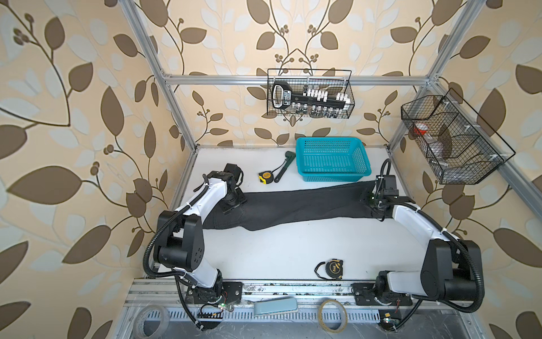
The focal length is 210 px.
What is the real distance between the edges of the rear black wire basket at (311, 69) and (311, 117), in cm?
21.4
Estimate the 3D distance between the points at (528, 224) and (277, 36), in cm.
100.0
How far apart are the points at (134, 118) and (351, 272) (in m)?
1.024
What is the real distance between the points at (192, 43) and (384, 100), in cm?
91.4
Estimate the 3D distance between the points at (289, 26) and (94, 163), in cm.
80.6
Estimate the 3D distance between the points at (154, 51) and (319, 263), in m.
1.093
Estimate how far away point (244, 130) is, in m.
1.178
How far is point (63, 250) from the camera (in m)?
0.534
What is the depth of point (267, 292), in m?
0.770
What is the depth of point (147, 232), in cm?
86.4
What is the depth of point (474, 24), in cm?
75.0
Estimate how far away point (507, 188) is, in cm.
63.3
